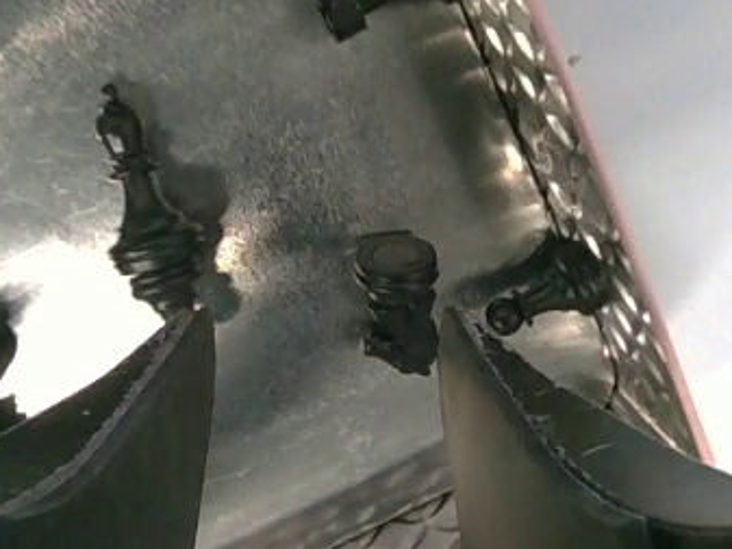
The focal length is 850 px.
farther from viewpoint the spot at pixel 435,521 vs the spot at pixel 285,24	the spot at pixel 435,521
the spot at pixel 487,337 observed depth	13 centimeters
Euclidean distance the spot at pixel 487,337 to the spot at pixel 535,74	5 centimeters
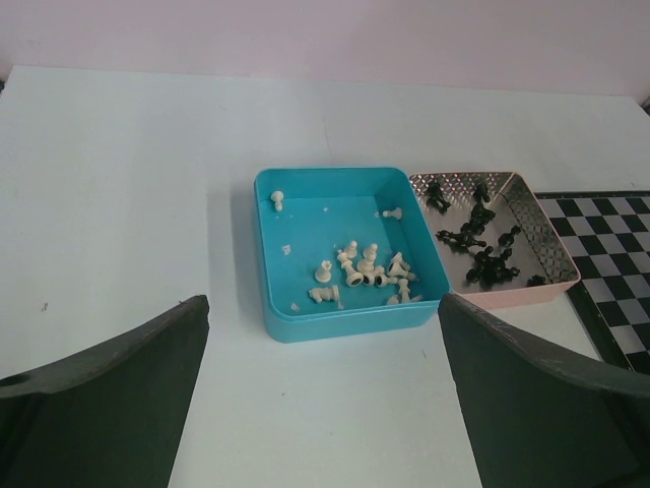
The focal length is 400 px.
farther from viewpoint the spot at pixel 331,160 vs the spot at pixel 503,309	the spot at pixel 331,160
the spot at pixel 568,122 observed depth	71 centimeters
Euclidean distance the spot at pixel 434,307 to the spot at pixel 361,107	37 centimeters
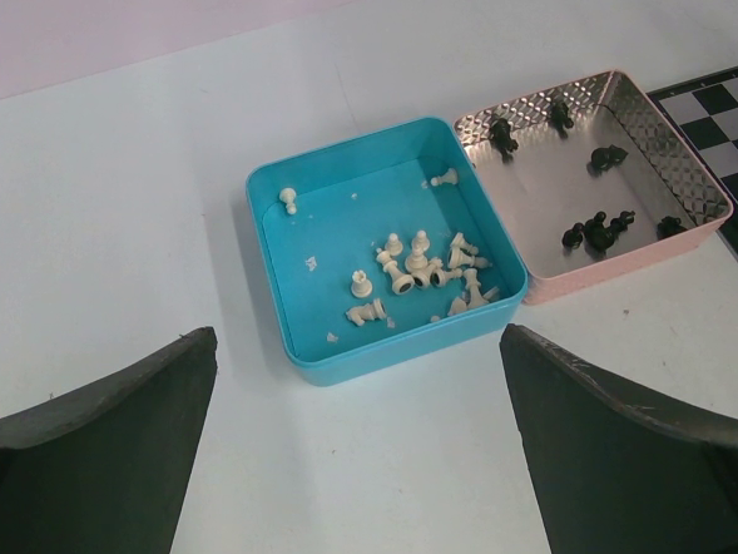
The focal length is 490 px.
farther from viewpoint the spot at pixel 103,47 vs the spot at pixel 352,499	the spot at pixel 103,47
the spot at pixel 278,18 observed depth	57 centimeters
Euclidean distance the spot at pixel 592,276 to the spot at pixel 278,18	46 centimeters
